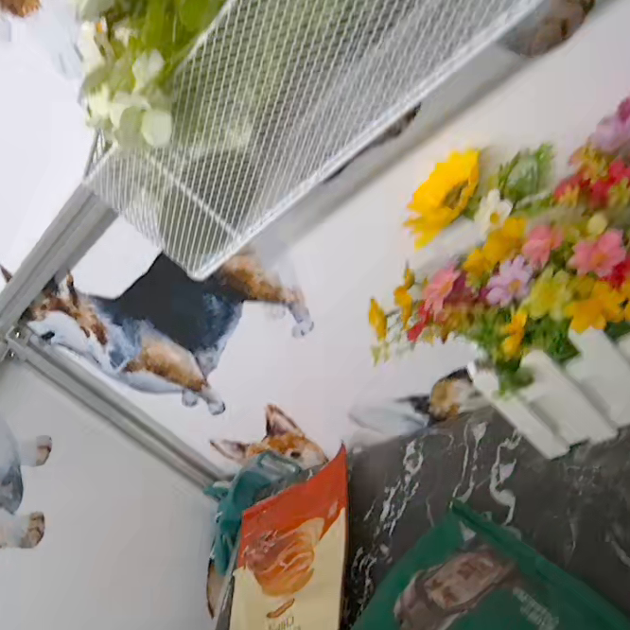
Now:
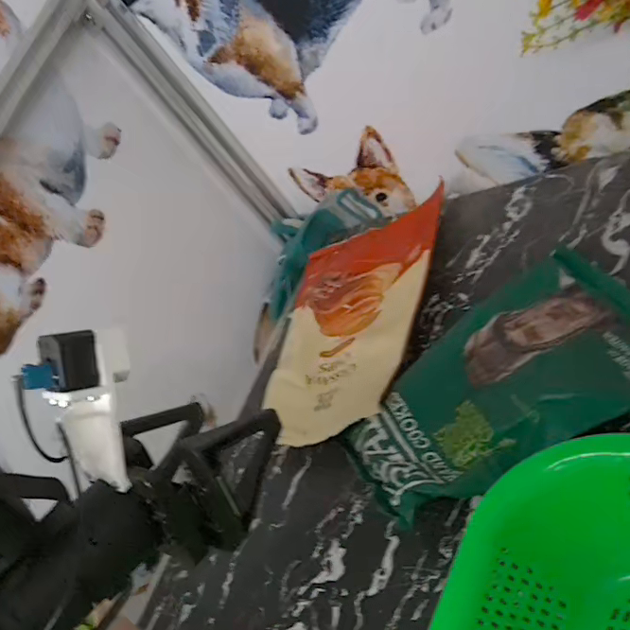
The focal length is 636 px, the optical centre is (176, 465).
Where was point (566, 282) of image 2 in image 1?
[468, 536]
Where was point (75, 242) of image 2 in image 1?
[18, 546]
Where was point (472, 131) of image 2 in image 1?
[358, 399]
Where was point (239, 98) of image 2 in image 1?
[154, 395]
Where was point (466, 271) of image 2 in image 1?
[382, 524]
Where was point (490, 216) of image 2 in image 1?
[392, 469]
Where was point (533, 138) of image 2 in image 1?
[410, 401]
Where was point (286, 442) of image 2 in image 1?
out of view
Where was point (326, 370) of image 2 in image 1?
out of view
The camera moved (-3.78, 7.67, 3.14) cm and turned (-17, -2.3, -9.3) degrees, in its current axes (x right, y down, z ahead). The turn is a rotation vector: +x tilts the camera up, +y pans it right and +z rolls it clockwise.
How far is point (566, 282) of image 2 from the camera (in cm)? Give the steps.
Match in image 1: (468, 536)
Lens distortion: small, but non-square pixels can throw off triangulation
Depth by eye ~ 52.3 cm
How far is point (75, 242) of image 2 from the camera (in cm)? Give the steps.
Match in image 1: (18, 546)
Lens distortion: small, but non-square pixels can throw off triangulation
Depth by eye ~ 75.9 cm
